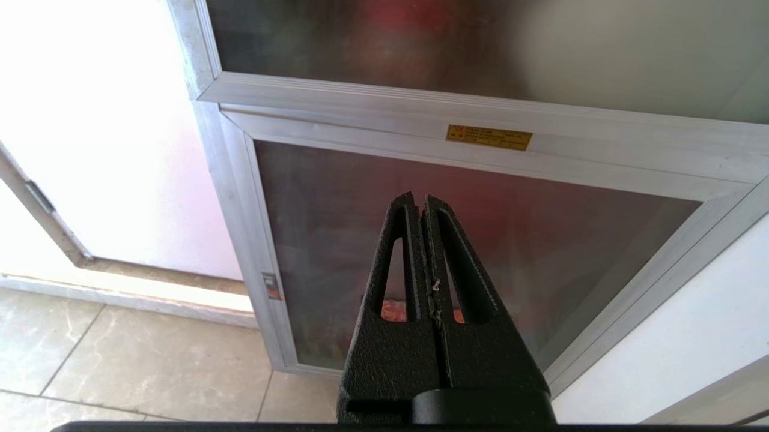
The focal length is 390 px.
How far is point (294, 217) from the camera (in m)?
0.565
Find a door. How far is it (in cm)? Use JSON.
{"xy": [540, 47], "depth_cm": 35.5}
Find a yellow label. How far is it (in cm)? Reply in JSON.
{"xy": [488, 137], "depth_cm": 42.3}
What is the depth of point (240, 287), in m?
1.130
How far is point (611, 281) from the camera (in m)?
0.563
